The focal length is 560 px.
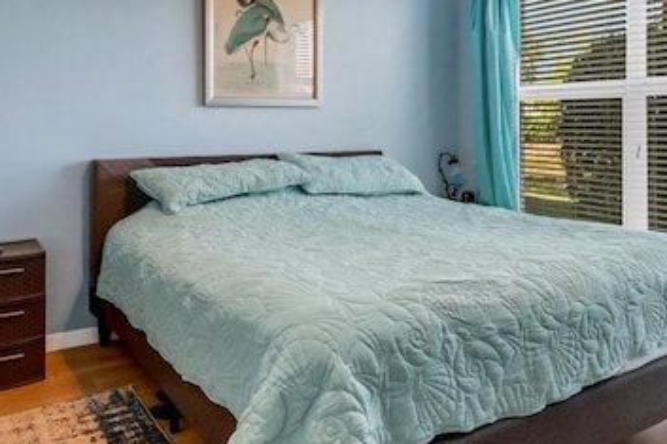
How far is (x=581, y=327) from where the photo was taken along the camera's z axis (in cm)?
174

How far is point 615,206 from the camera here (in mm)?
3625

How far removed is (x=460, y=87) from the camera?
436cm

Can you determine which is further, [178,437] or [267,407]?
[178,437]

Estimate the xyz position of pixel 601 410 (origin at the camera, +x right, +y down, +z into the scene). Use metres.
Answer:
(0.78, 0.54, 1.86)

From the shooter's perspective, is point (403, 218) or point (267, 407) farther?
point (403, 218)

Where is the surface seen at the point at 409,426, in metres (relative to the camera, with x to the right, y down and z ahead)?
(0.17, 0.46, 1.40)

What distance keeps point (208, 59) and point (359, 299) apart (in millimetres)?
2096

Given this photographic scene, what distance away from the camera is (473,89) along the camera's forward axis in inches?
157

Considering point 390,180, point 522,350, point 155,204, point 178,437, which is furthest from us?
point 390,180

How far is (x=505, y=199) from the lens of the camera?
3.90 m

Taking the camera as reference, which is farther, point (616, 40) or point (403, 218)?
point (616, 40)

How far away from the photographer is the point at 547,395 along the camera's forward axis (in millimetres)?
1668

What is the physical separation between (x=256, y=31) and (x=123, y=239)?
59.7 inches

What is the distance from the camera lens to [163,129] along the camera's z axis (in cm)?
303

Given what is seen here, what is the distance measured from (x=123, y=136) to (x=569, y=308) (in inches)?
89.2

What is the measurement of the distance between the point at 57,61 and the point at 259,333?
2061 mm

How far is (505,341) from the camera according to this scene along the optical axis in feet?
5.16

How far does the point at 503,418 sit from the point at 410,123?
2.81m

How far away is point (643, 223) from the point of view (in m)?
3.49

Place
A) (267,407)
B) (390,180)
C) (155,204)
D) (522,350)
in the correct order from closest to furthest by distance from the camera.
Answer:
(267,407) < (522,350) < (155,204) < (390,180)

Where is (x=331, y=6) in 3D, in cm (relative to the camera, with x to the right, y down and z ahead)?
(-2, -142, 357)

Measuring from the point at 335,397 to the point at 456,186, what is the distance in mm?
3304
